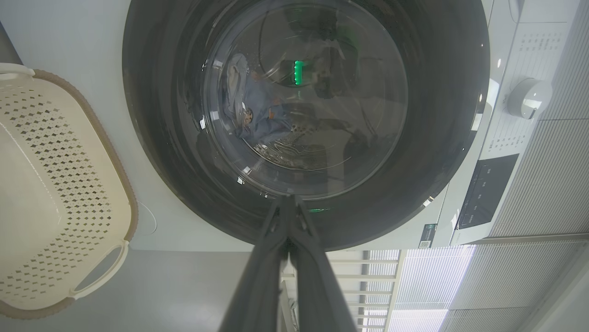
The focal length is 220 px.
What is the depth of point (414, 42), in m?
0.268
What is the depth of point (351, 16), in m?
0.288
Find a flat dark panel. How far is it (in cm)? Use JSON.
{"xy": [482, 194], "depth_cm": 39.4}
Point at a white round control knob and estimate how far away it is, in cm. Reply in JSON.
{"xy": [528, 97], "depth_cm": 29.4}
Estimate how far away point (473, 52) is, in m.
0.251
